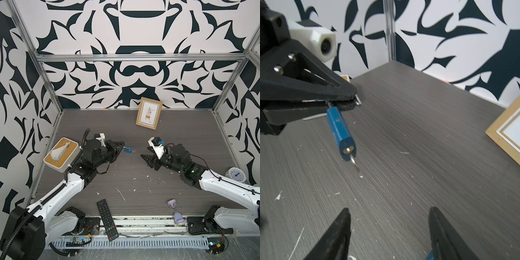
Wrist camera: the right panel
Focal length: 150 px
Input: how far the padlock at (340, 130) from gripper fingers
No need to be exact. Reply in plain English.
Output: Roughly 7 cm.
